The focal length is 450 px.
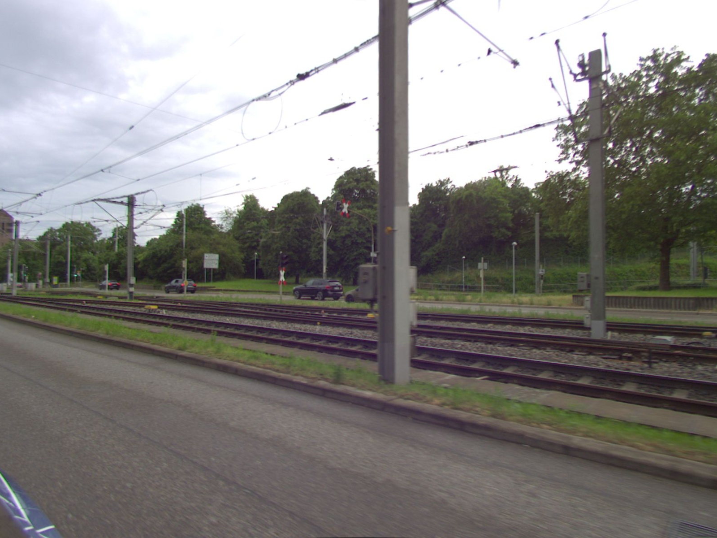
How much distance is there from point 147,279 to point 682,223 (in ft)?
225

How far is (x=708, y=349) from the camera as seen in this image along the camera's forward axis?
9.72m

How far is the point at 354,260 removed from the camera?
53.0m

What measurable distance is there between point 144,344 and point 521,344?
8.71m

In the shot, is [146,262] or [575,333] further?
[146,262]

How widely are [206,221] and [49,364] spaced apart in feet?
243

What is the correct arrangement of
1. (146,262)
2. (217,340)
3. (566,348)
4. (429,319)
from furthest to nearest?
1. (146,262)
2. (429,319)
3. (217,340)
4. (566,348)

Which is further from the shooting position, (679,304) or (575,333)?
(679,304)

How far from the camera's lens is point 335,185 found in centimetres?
5697

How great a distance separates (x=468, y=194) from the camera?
186 feet

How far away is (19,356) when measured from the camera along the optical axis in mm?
9423

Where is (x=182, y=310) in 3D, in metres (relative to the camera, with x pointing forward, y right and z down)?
(25.61, -10.05, 2.32)

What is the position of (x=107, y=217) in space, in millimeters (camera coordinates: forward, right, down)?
(33144, -18495, -3688)

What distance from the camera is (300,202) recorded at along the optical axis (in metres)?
56.6

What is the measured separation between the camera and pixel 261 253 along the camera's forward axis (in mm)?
69349

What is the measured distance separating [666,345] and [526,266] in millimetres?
50566

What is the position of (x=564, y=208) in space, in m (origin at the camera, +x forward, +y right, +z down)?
(33.45, 15.51, -4.45)

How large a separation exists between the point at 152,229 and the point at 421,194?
39470mm

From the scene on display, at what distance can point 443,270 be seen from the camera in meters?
59.1

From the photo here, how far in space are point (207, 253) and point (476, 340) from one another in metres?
55.8

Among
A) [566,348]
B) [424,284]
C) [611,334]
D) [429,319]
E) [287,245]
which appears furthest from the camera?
[424,284]

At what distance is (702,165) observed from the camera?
25.0m

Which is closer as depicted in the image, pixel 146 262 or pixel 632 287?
pixel 632 287
